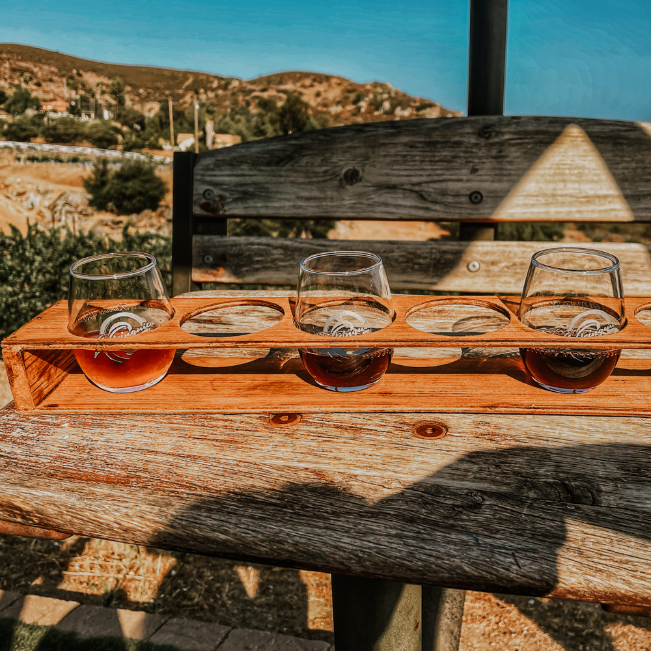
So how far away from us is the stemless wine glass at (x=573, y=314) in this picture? 55.4 cm
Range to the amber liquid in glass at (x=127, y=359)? 54.6 cm
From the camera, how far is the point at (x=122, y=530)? 47.6 cm
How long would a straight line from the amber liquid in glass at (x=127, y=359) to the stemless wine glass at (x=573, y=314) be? 29.2 cm
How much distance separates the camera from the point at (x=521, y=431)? 52.3 cm
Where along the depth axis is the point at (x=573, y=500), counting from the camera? 47.7 cm
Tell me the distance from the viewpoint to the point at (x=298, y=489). 48.5 cm
